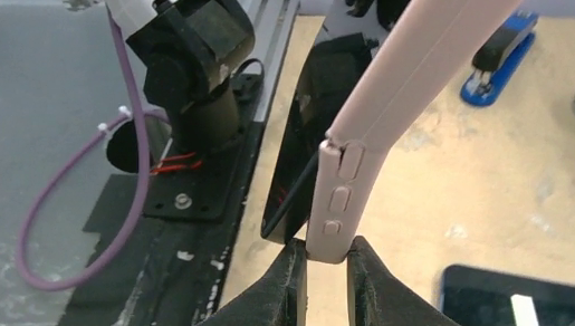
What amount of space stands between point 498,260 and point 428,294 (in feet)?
0.209

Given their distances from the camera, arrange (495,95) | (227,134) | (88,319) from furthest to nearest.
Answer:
1. (495,95)
2. (227,134)
3. (88,319)

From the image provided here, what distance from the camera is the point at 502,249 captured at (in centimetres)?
36.2

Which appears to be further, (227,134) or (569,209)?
(227,134)

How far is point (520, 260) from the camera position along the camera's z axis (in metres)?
0.354

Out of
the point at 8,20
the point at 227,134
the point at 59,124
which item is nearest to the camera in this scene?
the point at 227,134

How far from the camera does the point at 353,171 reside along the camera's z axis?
0.091m

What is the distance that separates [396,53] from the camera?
0.068 meters

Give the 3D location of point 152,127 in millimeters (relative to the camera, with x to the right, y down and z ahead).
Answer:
(-133, -34, 502)

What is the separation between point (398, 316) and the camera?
3.20 inches

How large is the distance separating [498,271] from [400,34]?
13.12 inches

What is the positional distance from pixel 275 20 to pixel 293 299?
0.575m

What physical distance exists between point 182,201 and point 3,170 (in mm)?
191

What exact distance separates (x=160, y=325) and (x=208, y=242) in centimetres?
7.5

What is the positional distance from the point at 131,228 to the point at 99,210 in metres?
0.060

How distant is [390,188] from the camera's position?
0.422m

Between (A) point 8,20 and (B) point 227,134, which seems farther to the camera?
(A) point 8,20

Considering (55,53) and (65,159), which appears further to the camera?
(55,53)

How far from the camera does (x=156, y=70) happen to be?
383 mm

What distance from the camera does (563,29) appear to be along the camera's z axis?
56.2 cm

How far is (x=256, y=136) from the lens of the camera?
48.4 centimetres

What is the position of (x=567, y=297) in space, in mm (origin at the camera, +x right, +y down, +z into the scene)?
(199, 95, 320)

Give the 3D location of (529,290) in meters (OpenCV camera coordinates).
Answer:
(0.174, 0.091, 0.327)
